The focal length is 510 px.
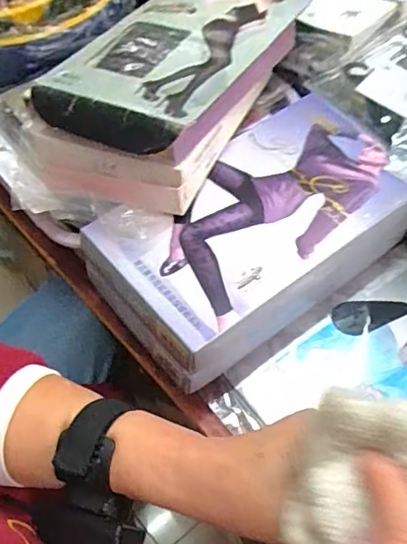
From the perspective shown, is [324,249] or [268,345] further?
[268,345]

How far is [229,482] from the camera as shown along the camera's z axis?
0.248 meters

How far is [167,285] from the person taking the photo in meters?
0.395

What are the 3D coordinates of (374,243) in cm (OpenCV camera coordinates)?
(15.0, -2.1, 47.3)

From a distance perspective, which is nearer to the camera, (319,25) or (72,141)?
(72,141)

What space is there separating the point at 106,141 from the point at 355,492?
0.307m

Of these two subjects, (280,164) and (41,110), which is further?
(280,164)

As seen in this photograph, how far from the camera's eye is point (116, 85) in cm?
41.6

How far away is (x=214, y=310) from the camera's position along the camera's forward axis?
0.379 meters

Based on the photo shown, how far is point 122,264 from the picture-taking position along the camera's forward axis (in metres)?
0.406

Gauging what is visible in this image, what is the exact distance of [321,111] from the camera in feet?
1.671

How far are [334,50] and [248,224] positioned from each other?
218 mm

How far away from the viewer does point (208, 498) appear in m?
0.250

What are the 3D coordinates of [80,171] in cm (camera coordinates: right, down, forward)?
(-10.1, -7.8, 43.3)

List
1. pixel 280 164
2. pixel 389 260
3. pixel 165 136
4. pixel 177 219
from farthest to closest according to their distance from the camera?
1. pixel 389 260
2. pixel 280 164
3. pixel 177 219
4. pixel 165 136

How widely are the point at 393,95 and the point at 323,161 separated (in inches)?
3.79

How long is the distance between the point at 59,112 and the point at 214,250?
0.157 meters

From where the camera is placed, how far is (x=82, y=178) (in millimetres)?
435

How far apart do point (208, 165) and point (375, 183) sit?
144mm

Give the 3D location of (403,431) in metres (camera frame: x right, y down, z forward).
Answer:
(0.081, 0.065, 0.204)

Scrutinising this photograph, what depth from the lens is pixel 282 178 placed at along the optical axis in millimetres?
461

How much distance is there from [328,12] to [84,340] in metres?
0.412

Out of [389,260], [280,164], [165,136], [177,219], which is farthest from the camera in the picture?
[389,260]
